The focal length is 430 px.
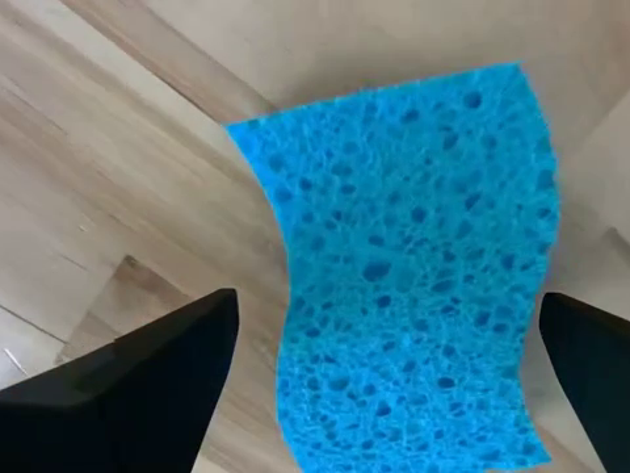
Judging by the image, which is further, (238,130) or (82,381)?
(238,130)

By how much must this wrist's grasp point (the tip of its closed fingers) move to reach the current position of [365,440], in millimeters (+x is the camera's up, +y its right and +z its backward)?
(-34, -8, -3)

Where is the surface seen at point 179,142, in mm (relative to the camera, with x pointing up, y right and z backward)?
(23, -33, -109)

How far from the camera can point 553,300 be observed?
0.097 metres

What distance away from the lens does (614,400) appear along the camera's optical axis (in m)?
0.075

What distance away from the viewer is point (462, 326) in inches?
3.88

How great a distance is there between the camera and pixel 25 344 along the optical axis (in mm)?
128

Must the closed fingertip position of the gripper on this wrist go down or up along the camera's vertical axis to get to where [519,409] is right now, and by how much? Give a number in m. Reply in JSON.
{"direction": "down", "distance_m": 0.024}

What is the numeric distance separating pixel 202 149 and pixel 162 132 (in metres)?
0.011

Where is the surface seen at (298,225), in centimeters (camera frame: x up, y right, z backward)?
(0.3, -0.3, -9.8)

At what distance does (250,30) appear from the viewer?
0.101 metres

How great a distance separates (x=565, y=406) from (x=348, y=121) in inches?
4.02

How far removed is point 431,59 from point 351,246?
1.88 inches

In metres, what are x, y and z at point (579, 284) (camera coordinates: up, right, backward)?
(-0.013, 0.071, -0.107)

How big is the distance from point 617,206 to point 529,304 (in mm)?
36

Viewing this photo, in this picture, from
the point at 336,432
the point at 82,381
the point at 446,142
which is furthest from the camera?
the point at 336,432

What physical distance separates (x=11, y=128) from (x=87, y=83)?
23 millimetres

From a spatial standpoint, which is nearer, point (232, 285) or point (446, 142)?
point (446, 142)

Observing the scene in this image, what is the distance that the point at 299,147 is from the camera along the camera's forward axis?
0.304 feet

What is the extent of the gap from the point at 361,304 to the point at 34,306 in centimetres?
9.1

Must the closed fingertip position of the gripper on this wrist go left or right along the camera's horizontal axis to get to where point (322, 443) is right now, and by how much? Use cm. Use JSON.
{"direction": "left", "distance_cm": 2.0}

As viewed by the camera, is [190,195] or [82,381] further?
[190,195]

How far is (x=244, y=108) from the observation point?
105 millimetres

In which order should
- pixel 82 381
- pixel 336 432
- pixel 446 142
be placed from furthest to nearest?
pixel 336 432 > pixel 446 142 > pixel 82 381

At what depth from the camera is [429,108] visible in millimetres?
87

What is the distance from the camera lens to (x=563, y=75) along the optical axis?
0.095m

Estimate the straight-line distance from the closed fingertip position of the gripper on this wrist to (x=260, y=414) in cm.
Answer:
5.3
